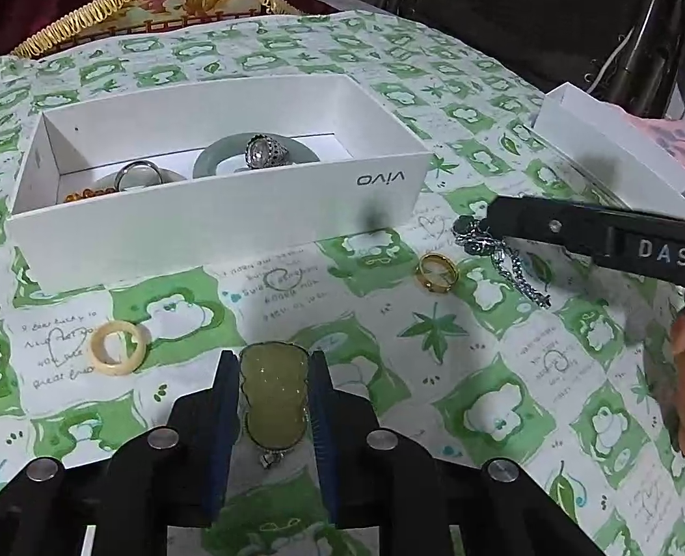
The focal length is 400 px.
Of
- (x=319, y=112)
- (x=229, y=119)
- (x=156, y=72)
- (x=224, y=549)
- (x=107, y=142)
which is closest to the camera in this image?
(x=224, y=549)

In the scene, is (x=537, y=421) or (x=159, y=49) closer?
(x=537, y=421)

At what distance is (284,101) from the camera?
0.727 ft

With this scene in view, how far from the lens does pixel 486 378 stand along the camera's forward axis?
0.158 metres

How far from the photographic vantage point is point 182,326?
144mm

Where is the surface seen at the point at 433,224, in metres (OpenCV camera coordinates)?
(0.051, -0.029, 0.216)

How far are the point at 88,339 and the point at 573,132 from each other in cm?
38.2

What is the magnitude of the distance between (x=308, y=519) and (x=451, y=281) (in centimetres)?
12.6

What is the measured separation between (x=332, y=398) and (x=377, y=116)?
0.542ft

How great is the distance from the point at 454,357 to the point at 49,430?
15.8 centimetres

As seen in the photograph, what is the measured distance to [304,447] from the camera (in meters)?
0.126

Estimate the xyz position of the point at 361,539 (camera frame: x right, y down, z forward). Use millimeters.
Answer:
(9, 83, 108)

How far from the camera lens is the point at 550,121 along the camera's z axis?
0.310 metres

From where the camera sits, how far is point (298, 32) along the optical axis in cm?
39.5

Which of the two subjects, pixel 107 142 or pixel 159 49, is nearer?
pixel 107 142

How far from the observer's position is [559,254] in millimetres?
223

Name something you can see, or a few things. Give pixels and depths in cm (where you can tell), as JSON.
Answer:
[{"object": "gold ring", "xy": [436, 272]}, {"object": "pale yellow-green pendant", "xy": [273, 392], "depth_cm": 13.3}, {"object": "white vivo box", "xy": [219, 218], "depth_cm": 15.1}, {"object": "cream ring", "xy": [119, 350]}]

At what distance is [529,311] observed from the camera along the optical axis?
18.8 cm
